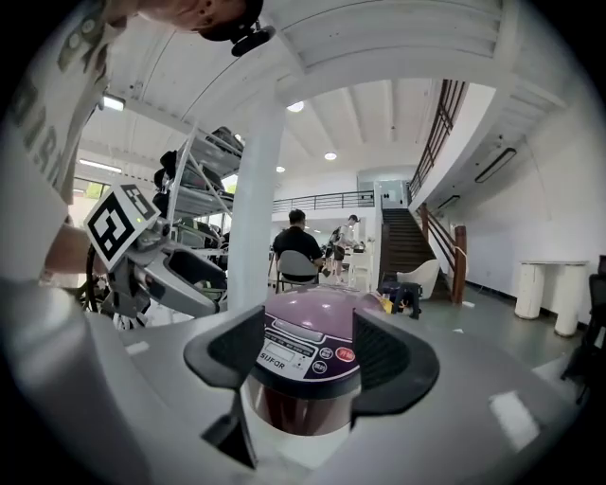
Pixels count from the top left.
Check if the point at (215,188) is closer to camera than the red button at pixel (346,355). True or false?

False.

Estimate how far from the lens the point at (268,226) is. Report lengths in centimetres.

About 113.9 centimetres from the camera.

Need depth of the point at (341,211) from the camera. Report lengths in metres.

Estimated at 6.552 metres.

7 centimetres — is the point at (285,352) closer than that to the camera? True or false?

False.

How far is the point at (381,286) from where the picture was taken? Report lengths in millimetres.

Maybe 1140 millimetres.

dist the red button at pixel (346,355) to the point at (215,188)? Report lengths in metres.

That's roughly 1.235 metres.

